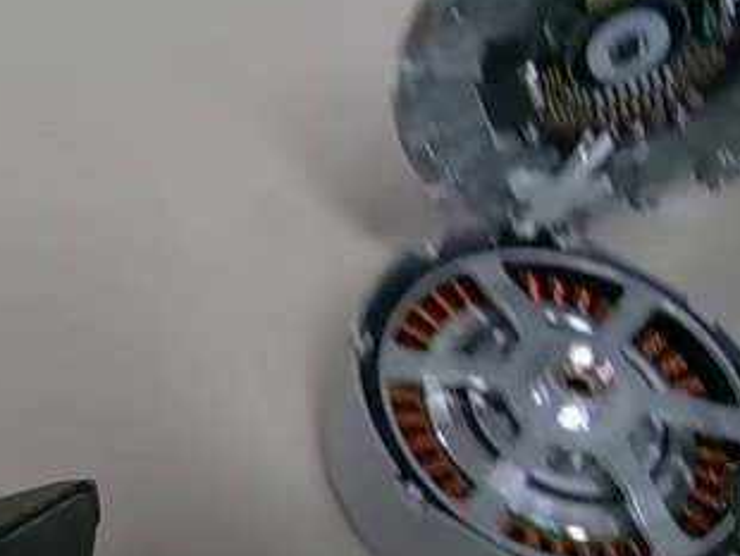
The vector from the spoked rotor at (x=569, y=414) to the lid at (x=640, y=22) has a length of 72 mm.
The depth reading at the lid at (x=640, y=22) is 178 mm.
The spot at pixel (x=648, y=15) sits 177 mm from the camera.
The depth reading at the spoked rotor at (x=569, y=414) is 176 mm.
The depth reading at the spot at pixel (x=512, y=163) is 196 mm.
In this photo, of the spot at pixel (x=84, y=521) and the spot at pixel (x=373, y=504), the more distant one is the spot at pixel (x=373, y=504).
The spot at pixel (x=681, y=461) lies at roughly 176 mm from the camera.
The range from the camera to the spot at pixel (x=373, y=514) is 168 mm.
